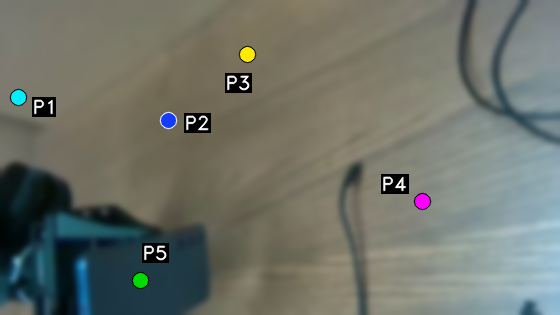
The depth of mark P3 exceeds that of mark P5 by 264 millimeters.
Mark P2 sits 723 millimeters from the camera.
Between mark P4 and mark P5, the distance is 252 millimeters.
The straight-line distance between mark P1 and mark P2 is 387 millimeters.
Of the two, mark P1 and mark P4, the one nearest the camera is mark P4.
